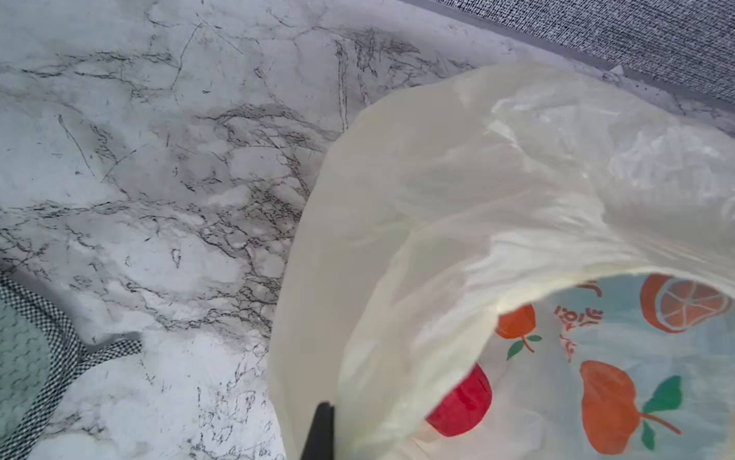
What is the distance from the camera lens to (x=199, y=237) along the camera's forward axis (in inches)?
11.54

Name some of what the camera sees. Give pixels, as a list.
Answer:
- red apple (461,402)

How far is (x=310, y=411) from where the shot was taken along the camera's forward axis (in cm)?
14.0

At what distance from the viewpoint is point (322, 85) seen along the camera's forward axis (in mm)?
371

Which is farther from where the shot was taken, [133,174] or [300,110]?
[300,110]

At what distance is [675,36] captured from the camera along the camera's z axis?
0.542 m

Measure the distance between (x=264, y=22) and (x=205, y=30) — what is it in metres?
0.064

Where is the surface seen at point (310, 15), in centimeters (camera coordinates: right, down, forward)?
(-6.6, -22.8, 38.3)

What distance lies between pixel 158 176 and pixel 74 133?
0.078 metres

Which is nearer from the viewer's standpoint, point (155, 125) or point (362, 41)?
point (155, 125)

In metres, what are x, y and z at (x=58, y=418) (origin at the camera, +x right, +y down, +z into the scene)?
(-0.228, 0.130, 0.232)

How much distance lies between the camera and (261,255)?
0.310 m

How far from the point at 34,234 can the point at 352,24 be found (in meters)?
0.371

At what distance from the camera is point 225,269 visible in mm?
296

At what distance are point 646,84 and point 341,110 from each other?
1.608ft

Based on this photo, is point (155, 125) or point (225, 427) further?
point (155, 125)

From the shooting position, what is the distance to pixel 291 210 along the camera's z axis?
32.9cm

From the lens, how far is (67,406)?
23.6 cm
